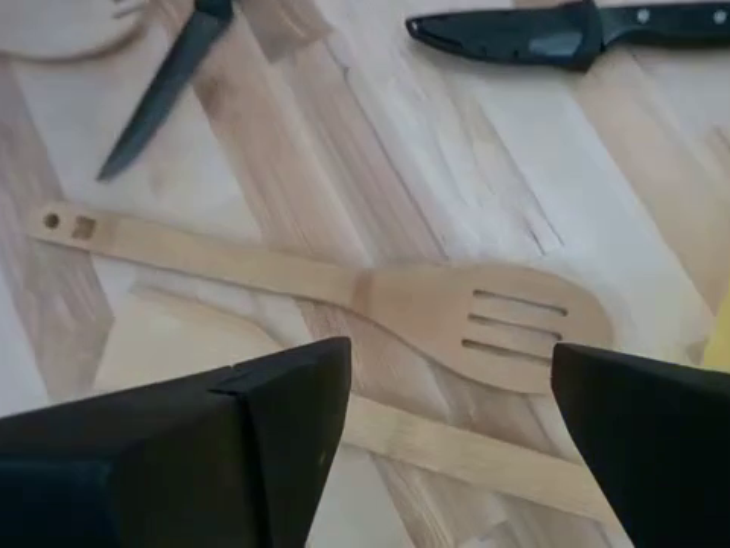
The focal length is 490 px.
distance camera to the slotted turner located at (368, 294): 0.243 m
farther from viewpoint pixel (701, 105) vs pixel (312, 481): Pixel (701, 105)
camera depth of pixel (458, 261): 0.245 m
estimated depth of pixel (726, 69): 0.238 m
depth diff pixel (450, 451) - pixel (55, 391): -0.041 m
